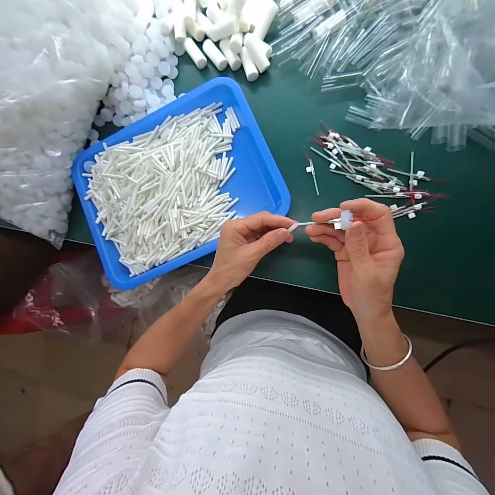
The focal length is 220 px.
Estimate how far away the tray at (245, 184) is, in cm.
38.1
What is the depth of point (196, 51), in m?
0.39
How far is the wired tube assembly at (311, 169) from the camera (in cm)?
36.2
